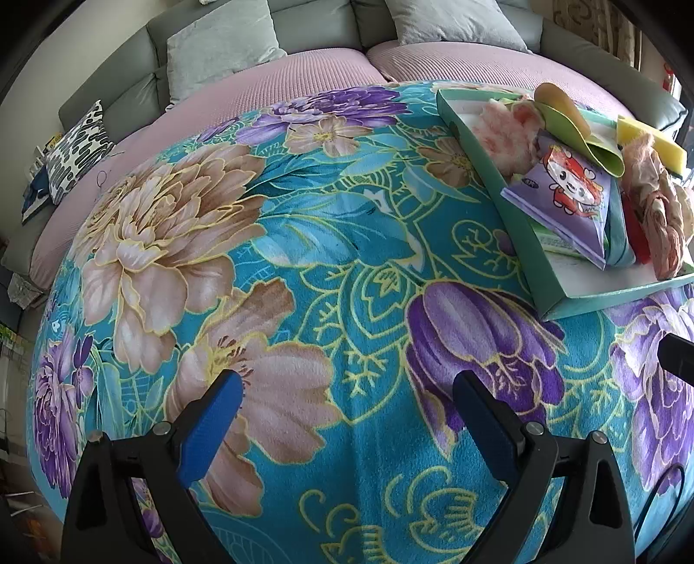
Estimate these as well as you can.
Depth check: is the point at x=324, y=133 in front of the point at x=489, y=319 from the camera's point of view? No.
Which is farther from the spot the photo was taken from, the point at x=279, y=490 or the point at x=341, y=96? point at x=341, y=96
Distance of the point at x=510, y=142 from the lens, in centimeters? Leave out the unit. 14.7
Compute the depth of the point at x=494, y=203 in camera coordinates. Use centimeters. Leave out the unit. 15.2
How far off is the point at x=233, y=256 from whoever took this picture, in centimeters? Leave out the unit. 17.1
